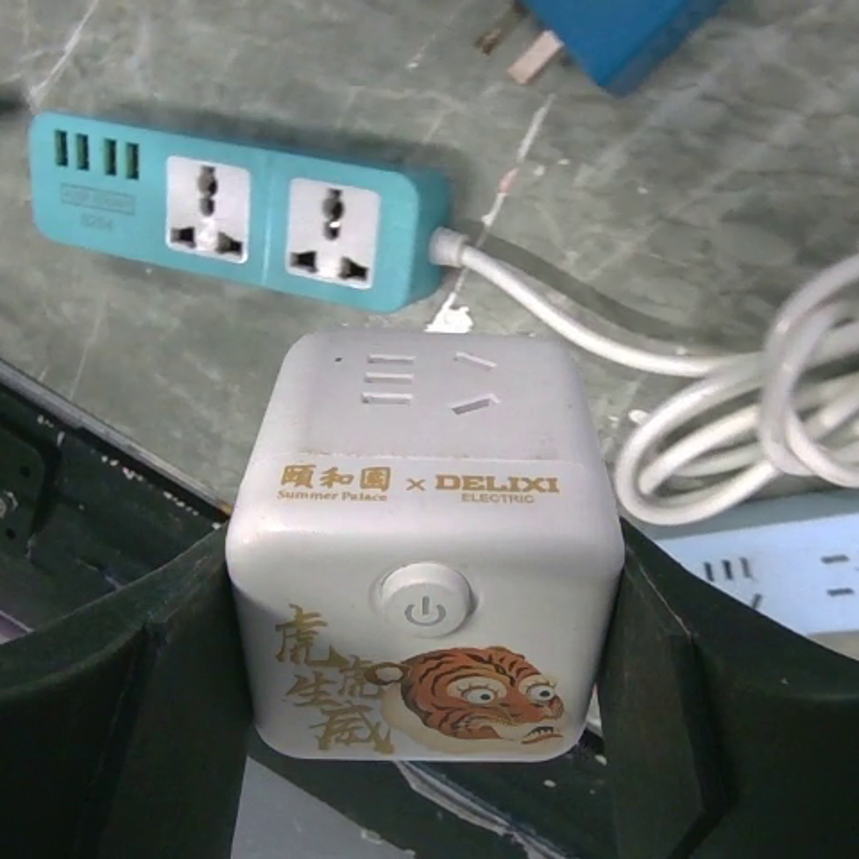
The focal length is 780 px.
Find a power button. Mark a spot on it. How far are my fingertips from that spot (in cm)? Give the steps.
Where the fingertips would meet: at (438, 523), depth ≈ 14.9 cm
Power button: at (425, 591), depth ≈ 10.5 cm
Forward = object depth − fingertip depth = 10.5 − 14.9 = -4.4 cm
Right of the fingertips ≈ 0.0 cm
Down from the fingertips ≈ 0.4 cm
Total distance = √(forward² + right² + down²) = √((-4.4)² + 0.0² + 0.4²) = 4.4 cm
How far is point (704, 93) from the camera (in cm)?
25.3
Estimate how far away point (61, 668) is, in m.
0.072
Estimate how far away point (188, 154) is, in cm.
27.7
